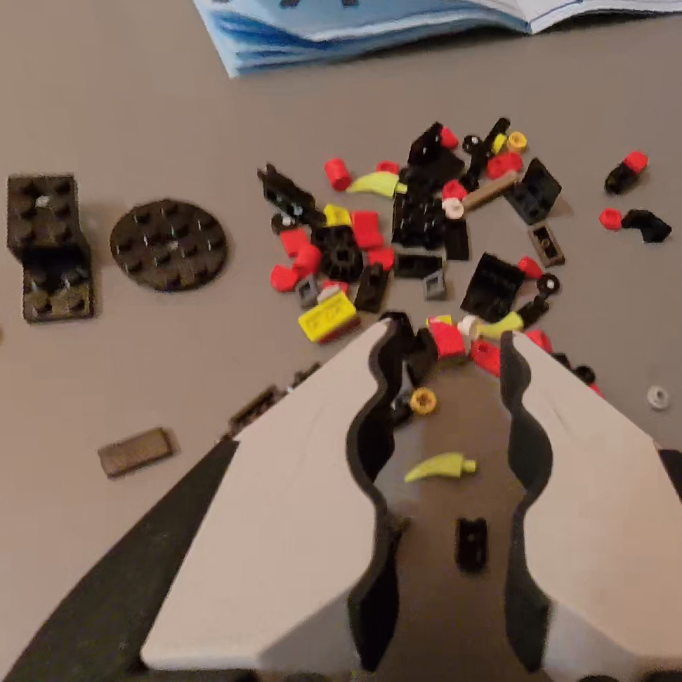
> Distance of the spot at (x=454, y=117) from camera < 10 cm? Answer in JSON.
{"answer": false}
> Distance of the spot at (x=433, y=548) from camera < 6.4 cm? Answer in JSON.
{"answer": false}
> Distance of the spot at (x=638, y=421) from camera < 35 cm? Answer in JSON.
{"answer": true}
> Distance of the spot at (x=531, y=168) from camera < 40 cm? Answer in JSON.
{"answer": true}
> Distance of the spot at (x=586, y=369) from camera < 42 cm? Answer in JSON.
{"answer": true}
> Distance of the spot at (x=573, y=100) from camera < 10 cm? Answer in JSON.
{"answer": false}
